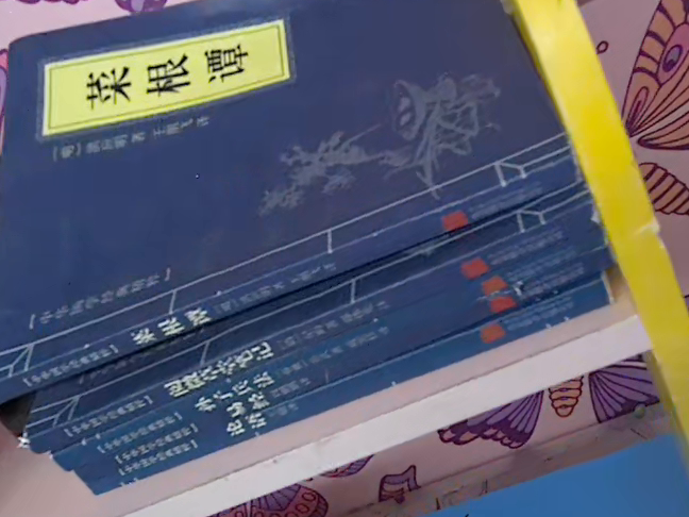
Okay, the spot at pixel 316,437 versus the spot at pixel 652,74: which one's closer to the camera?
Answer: the spot at pixel 316,437
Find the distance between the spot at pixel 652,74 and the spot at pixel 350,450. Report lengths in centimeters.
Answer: 43.7 centimeters
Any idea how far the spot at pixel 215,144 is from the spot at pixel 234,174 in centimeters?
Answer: 1.5 centimeters
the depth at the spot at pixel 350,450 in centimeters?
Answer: 22.1 centimeters
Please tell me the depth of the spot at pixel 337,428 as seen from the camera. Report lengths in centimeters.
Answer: 21.9 centimeters
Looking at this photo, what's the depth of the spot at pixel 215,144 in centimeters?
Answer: 22.2 centimeters
